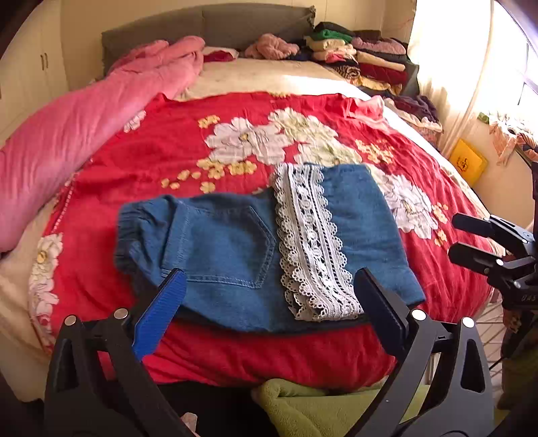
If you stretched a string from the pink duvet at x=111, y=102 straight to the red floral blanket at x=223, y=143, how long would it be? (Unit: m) I'd say 0.381 m.
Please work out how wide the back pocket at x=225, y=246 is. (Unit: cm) About 11.3 cm across.
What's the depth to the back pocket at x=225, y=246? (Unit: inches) Around 8.6 in.
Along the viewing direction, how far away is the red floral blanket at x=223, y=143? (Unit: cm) Estimated at 36.8 cm.
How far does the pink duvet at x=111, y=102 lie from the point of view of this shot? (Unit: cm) The depth is 37.8 cm.
